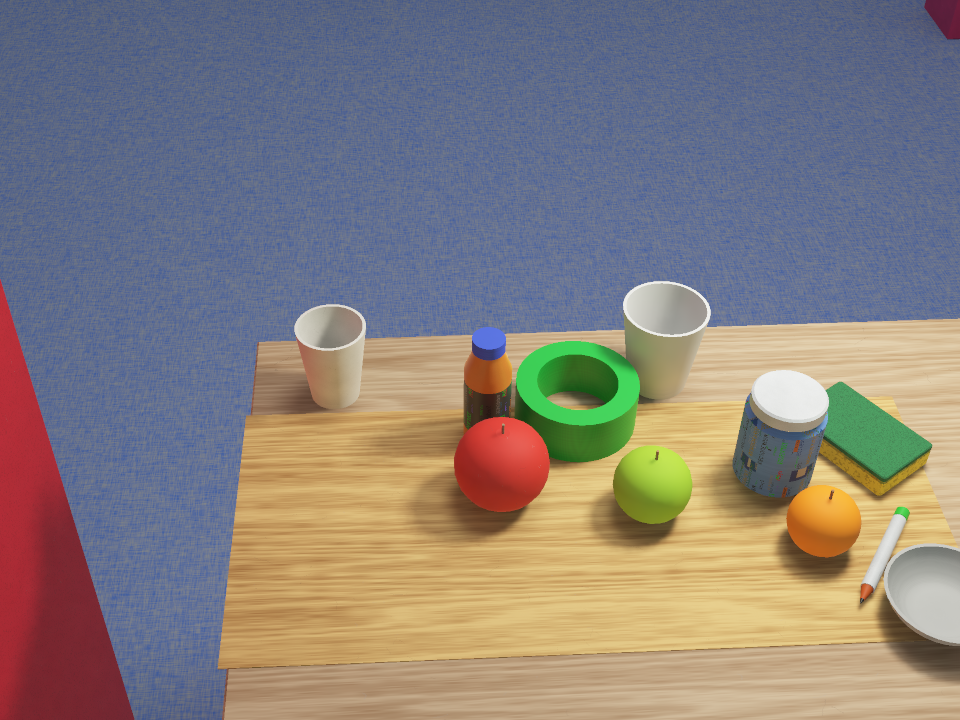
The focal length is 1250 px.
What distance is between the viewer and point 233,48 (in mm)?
3271

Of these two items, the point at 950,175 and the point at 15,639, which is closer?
the point at 15,639

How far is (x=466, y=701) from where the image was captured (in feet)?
3.172

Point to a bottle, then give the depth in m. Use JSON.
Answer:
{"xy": [487, 378], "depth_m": 1.110}

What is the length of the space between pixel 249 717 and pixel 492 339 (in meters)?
0.376

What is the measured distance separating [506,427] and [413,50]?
237.3 cm

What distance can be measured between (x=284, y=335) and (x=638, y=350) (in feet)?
4.446

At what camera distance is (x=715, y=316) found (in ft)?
8.179

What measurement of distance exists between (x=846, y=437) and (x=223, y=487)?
1.260 m

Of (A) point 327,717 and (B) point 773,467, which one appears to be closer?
(A) point 327,717

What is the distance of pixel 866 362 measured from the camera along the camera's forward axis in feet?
4.154

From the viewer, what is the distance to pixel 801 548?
106.7 centimetres

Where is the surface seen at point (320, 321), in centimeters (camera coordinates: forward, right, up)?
(119.3, -15.2, 3.7)

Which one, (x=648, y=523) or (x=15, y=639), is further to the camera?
(x=15, y=639)

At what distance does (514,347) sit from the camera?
1274 millimetres

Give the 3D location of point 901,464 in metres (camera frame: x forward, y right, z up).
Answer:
(1.125, 0.378, -0.094)

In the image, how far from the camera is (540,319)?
2477mm

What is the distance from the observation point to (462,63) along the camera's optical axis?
10.604 feet
